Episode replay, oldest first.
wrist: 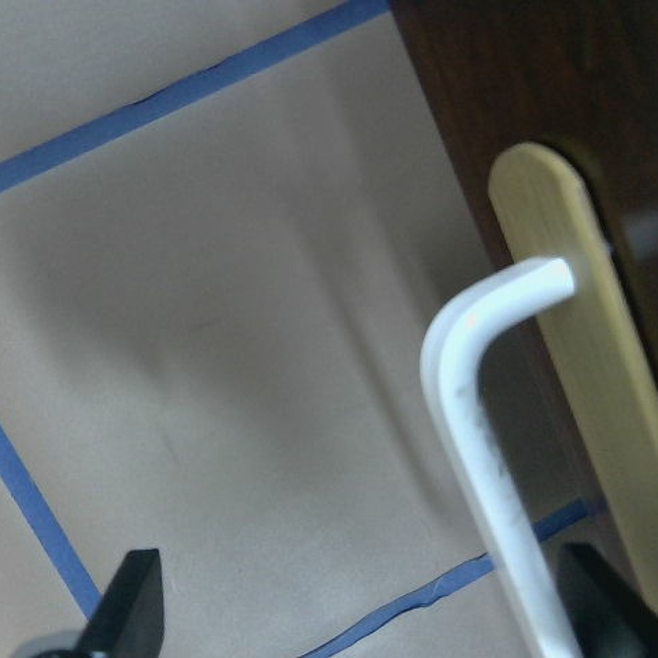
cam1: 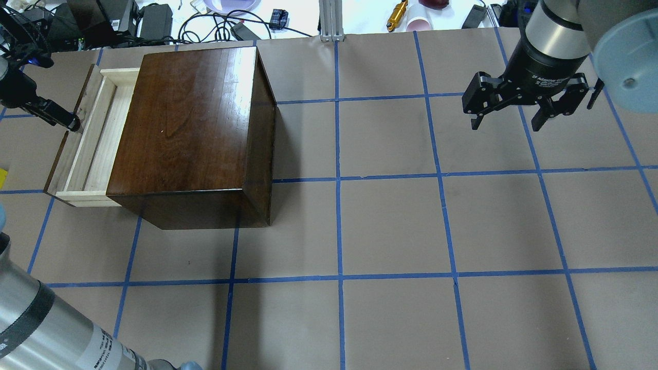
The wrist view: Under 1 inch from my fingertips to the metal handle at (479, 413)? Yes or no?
no
